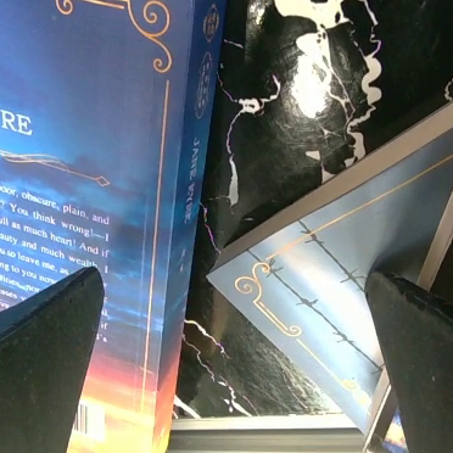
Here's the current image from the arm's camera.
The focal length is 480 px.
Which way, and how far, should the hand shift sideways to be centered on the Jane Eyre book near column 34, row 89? Left by 0.059 m
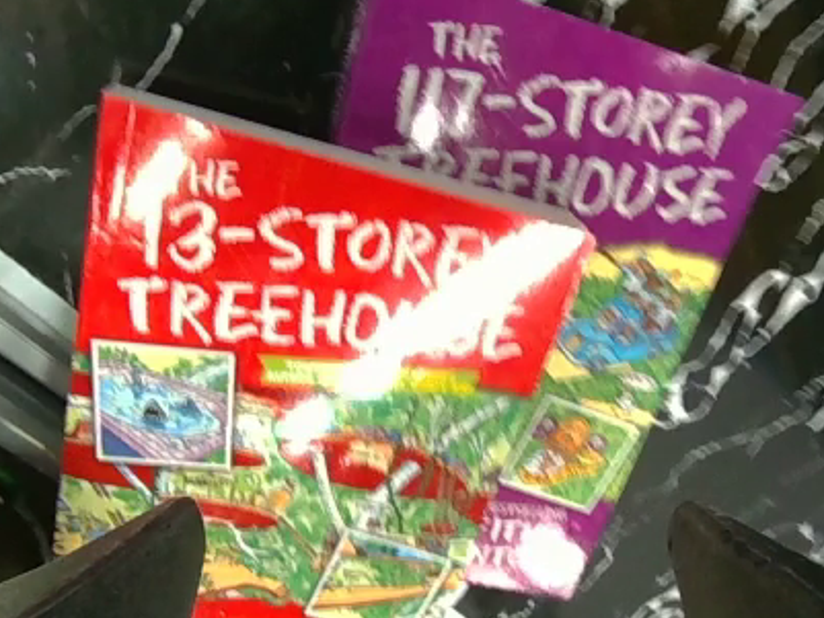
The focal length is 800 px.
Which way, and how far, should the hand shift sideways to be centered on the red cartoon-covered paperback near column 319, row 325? Left by 0.035 m
